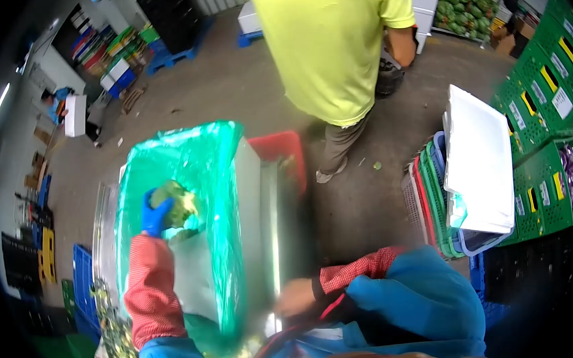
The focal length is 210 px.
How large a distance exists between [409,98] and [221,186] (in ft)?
5.114

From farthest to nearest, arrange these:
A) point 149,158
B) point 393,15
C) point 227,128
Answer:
point 149,158, point 227,128, point 393,15

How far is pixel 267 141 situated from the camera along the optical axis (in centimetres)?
119.9

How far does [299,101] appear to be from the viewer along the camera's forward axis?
2.246ft

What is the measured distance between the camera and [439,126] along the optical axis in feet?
4.220

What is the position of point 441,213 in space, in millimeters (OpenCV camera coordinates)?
(721, 169, 760)

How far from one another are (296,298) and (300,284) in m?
0.039

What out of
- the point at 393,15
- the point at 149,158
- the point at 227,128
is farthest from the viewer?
the point at 149,158

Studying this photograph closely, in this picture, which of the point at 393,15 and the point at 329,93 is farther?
the point at 329,93

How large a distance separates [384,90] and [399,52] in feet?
4.006

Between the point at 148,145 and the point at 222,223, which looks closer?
the point at 222,223

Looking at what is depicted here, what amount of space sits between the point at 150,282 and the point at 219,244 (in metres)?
0.165

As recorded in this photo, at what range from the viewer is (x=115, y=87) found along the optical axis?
1961 mm

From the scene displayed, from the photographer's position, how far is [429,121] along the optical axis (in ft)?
4.212

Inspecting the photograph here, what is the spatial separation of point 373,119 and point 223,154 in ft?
4.424

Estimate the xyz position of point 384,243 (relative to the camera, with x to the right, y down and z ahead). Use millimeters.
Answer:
(631, 424, 1192)

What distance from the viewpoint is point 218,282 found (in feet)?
1.139

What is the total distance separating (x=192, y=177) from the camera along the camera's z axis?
0.603 m

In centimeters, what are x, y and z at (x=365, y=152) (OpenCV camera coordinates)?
(57.9, -19.0, 143.4)

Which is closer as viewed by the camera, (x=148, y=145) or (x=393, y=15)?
(x=393, y=15)

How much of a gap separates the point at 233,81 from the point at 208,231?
1.934 metres

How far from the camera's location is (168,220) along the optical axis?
0.395 metres

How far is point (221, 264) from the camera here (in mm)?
364
